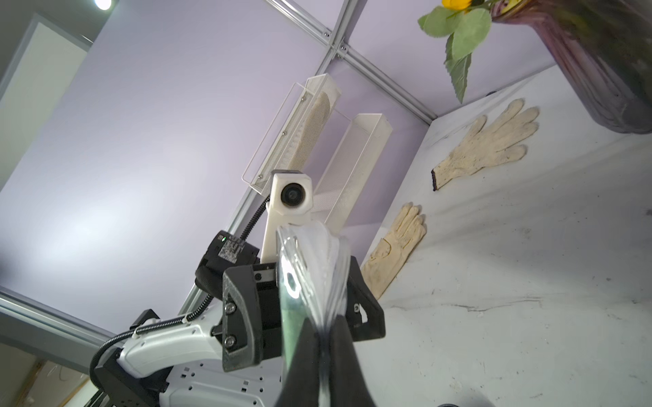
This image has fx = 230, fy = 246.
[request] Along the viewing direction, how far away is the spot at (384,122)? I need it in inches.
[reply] Its depth is about 23.6 in.
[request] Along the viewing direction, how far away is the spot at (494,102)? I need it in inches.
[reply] Its depth is about 20.3 in.
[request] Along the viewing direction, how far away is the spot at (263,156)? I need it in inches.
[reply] Its depth is about 27.1 in.
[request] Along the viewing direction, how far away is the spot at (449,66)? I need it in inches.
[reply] Its depth is about 11.7 in.
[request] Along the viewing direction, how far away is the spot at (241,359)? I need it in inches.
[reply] Its depth is about 5.5 in.
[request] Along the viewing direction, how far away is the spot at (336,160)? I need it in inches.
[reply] Its depth is about 27.7 in.
